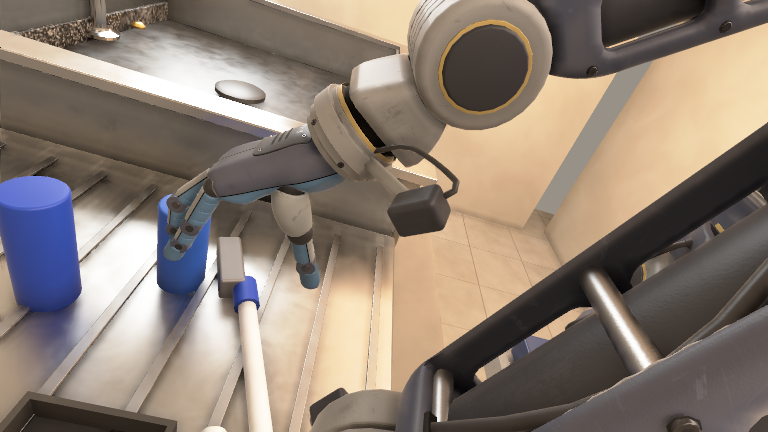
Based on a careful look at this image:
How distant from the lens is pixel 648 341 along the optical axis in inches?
3.70

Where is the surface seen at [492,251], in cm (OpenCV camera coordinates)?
(67.1, 22.0, 254.6)

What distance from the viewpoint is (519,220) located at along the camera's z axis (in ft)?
9.359

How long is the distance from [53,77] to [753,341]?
86.3 cm

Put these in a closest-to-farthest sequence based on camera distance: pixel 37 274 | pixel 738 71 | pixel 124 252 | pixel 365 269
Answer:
1. pixel 37 274
2. pixel 124 252
3. pixel 365 269
4. pixel 738 71

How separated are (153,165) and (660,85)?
250.5cm

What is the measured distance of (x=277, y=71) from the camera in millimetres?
1510

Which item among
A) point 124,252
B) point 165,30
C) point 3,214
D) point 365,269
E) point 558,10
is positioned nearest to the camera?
point 558,10

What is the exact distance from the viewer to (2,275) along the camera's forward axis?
47.4 centimetres

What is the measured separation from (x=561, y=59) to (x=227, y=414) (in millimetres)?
436

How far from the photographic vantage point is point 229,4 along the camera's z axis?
158.4 cm

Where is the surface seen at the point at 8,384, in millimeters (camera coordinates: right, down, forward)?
(-352, 158, 386)

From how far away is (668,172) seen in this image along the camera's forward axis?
2.011 metres

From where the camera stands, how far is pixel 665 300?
0.099m

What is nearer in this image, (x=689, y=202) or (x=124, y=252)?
(x=689, y=202)

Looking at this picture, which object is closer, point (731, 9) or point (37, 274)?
point (731, 9)

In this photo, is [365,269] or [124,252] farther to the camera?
[365,269]

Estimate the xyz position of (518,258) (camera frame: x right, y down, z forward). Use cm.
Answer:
(84.1, 26.6, 257.4)

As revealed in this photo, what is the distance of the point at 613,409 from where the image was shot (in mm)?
83

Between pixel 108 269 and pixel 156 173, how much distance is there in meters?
0.244

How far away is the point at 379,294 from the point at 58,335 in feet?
1.282

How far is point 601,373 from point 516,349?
0.518 m

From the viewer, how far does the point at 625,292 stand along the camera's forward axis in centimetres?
11.5
